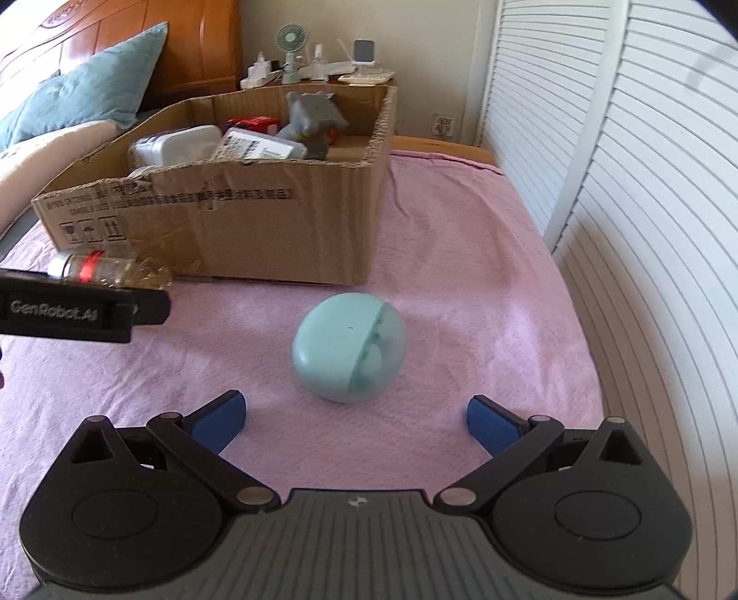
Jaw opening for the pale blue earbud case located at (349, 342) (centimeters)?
5.0 centimeters
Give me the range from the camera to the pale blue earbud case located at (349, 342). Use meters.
0.148 meters
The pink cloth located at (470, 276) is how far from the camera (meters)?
0.208 meters
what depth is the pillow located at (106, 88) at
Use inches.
24.9 inches
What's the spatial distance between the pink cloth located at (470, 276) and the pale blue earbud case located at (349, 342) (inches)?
4.0 inches
